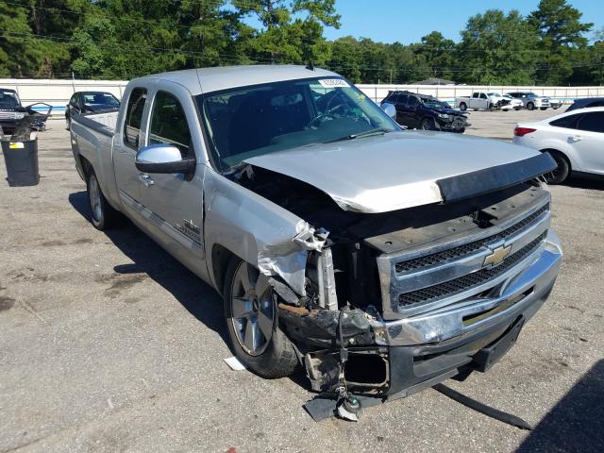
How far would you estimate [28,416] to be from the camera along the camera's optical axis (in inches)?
122

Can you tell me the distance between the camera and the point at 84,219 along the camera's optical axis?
7.60 m

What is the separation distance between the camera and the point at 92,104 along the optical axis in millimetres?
21234

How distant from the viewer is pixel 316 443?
2822 millimetres

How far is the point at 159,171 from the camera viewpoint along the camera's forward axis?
3621mm

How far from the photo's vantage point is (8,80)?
35.3 metres

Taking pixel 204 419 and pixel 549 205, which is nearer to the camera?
pixel 204 419

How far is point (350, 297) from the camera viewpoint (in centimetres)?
282

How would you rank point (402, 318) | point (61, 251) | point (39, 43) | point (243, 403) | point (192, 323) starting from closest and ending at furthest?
point (402, 318) → point (243, 403) → point (192, 323) → point (61, 251) → point (39, 43)

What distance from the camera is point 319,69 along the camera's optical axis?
5141 mm

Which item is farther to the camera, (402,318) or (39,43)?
(39,43)

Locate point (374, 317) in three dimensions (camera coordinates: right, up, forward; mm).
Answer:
(368, -464, 2674)

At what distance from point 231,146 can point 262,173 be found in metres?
0.65

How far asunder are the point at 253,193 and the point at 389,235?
92cm

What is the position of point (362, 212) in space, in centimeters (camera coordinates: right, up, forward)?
(30, 7, 263)

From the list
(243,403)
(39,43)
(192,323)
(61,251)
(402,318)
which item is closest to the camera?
(402,318)

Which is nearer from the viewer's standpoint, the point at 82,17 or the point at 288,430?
the point at 288,430

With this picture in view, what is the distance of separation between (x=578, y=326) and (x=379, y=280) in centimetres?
238

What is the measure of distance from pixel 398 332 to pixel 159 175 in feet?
8.13

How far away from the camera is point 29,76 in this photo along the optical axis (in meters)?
49.1

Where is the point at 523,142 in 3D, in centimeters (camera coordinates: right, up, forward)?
(438, 167, 1040)

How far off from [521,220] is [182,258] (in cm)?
256

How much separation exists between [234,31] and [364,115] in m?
53.4
